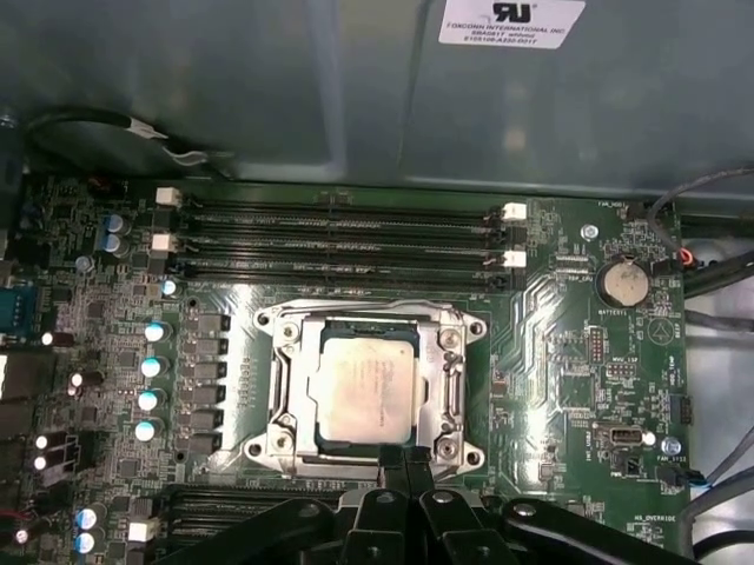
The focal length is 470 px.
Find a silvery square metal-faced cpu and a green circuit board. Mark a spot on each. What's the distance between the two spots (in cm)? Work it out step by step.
Silvery square metal-faced cpu: at (368, 373), depth ~ 19.6 cm
Green circuit board: at (569, 365), depth ~ 20.7 cm
Difference in the image plane ~ 8.9 cm
Depth difference = 20.7 - 19.6 = 1.1 cm
Total distance = sqrt(difference in the image plane**2 + depth difference**2) = sqrt(8.9**2 + 1.1**2) = 9.0 cm
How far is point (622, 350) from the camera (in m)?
0.208
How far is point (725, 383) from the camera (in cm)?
22.1
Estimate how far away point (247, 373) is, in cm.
20.3
